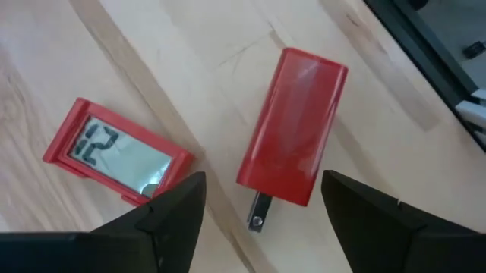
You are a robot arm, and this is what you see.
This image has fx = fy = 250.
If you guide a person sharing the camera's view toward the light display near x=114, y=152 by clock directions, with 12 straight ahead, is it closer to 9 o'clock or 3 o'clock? 9 o'clock
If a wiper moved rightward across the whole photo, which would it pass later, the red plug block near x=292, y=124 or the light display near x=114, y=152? the red plug block
